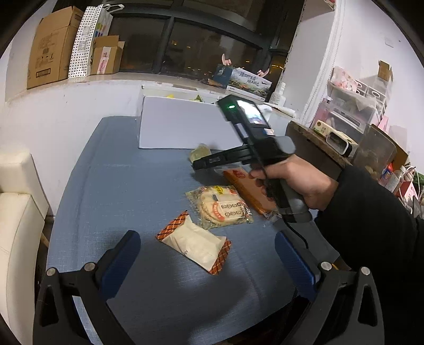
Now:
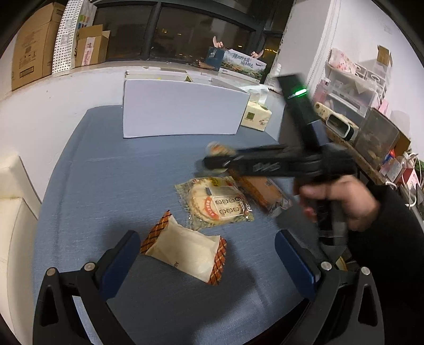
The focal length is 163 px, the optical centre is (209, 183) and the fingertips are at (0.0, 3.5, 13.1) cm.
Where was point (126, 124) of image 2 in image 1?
[142, 136]
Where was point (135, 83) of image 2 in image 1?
[152, 100]
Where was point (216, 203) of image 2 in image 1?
[222, 207]
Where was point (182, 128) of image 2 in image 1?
[192, 143]
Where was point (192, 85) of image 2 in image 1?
[202, 104]
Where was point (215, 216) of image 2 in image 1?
[221, 218]
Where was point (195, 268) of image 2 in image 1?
[201, 258]
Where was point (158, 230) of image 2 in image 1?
[175, 224]
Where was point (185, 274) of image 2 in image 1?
[192, 262]
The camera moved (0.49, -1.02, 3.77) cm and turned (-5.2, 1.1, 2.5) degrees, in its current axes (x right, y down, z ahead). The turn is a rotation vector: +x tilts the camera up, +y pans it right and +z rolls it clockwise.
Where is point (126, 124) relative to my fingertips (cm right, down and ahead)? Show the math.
Match in image 1: (142, 136)
Lens distortion: too large to triangulate
Depth ≈ 26.7 cm
Right of the camera ≈ -15.6 cm
Down from the camera ≈ -11.3 cm
From the fingertips = (right, down, depth) − fingertips = (-15.6, -11.3, 26.7) − (0.0, 3.5, 13.1) = (-15.6, -14.8, 13.6) cm
Would closing now pinch that exact spot? no
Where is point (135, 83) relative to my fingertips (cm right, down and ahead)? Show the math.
Match in image 1: (152, 100)
Lens distortion: too large to triangulate
Depth ≈ 22.0 cm
Right of the camera ≈ -12.6 cm
Down from the camera ≈ -17.2 cm
From the fingertips = (right, down, depth) − fingertips = (-12.6, -17.2, 22.0) − (0.0, 3.5, 13.1) = (-12.6, -20.7, 8.9) cm
Would closing now pinch that exact spot? no
